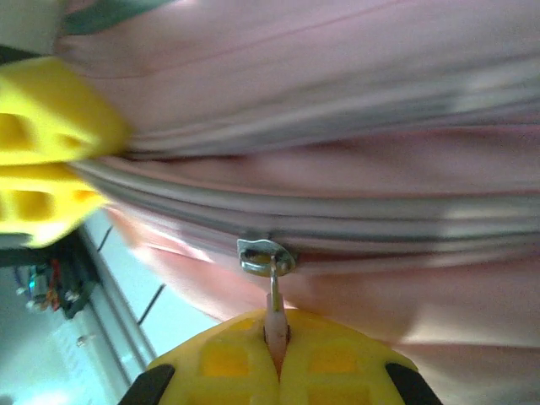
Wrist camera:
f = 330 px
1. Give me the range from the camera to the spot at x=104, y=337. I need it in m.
Approximately 0.334 metres.
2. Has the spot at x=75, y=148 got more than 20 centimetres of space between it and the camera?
no
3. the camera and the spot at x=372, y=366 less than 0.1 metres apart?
yes
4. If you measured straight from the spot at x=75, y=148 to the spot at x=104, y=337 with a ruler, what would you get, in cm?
I get 30.0 centimetres.
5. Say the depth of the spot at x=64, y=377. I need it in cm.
About 37.2 centimetres from the camera.
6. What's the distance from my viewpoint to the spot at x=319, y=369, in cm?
Depth: 6.1 centimetres.
